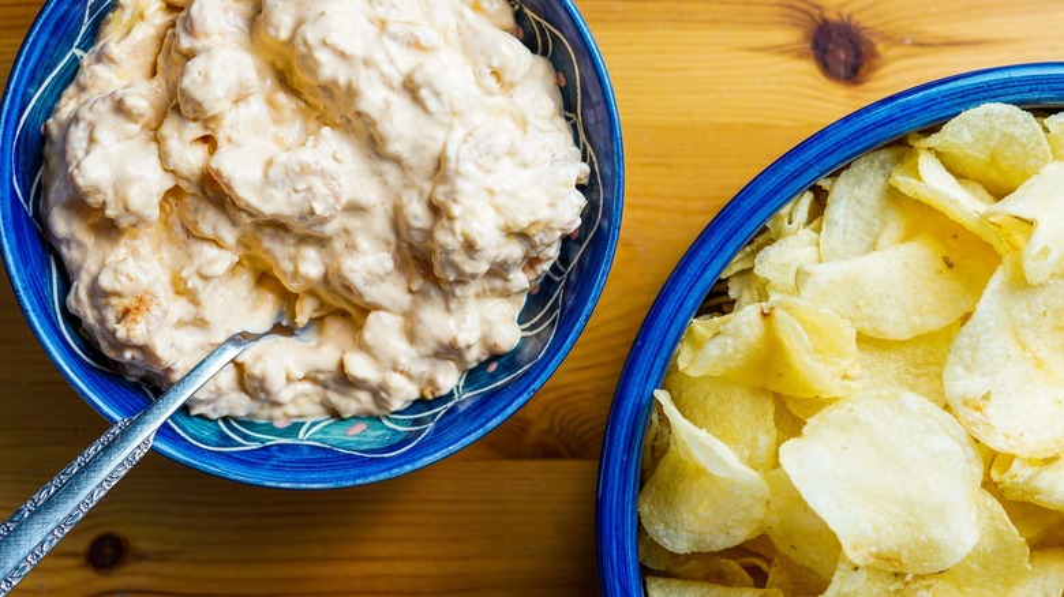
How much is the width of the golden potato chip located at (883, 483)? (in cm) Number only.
4.4
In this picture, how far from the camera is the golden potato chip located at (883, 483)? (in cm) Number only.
42.5
